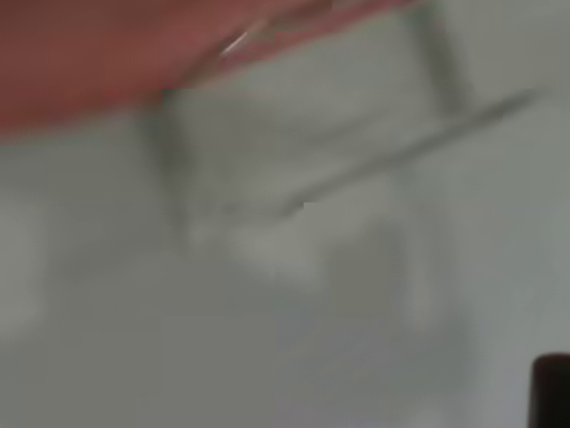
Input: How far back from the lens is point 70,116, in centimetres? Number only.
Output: 30.9
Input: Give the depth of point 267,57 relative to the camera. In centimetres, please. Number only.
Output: 32.5
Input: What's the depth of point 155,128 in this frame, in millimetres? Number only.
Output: 330
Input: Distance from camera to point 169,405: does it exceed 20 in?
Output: no
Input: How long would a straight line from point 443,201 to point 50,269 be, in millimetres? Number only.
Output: 120
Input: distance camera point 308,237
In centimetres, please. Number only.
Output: 33.6
